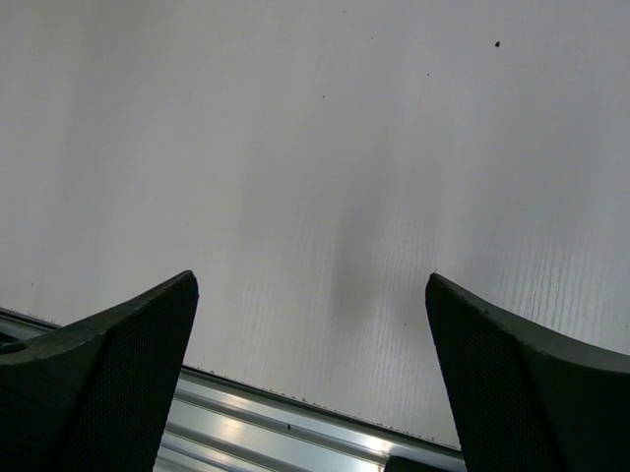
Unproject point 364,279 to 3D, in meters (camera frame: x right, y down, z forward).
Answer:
(0.036, 0.033, 0.287)

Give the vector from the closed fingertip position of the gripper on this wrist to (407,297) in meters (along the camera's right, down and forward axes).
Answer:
(0.068, 0.026, 0.127)

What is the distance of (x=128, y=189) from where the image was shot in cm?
36.4

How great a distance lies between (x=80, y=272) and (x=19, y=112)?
0.20m

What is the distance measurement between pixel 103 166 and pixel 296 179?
205 millimetres

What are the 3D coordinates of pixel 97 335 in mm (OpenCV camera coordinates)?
(-50, 23, 87)

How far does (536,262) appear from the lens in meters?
0.25

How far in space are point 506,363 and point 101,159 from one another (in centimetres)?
40.1

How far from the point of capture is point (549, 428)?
2.65 inches

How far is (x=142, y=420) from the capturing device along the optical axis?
10.7cm

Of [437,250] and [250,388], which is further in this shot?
[250,388]

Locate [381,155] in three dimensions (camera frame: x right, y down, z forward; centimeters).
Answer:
(4.9, -6.0, 29.0)

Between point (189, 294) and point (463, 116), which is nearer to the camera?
point (189, 294)

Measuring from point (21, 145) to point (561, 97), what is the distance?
20.15 inches

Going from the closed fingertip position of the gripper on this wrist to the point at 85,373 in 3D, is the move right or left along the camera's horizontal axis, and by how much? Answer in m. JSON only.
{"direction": "left", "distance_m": 0.047}

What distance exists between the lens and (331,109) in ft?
1.00

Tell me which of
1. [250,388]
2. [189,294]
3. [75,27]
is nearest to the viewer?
[189,294]

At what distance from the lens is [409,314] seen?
0.28 m

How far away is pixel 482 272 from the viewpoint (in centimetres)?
26.2

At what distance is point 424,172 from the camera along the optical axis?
0.916 ft

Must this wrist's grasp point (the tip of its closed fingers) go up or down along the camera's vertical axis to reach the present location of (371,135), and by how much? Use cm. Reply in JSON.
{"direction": "up", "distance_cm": 9.4}

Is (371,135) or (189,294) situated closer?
(189,294)

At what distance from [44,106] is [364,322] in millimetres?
404

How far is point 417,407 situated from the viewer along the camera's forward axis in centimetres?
26.8

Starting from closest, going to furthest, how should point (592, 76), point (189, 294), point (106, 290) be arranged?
point (189, 294)
point (592, 76)
point (106, 290)

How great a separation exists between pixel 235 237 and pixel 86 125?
21.1 centimetres

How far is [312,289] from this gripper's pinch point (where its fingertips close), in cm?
15.1
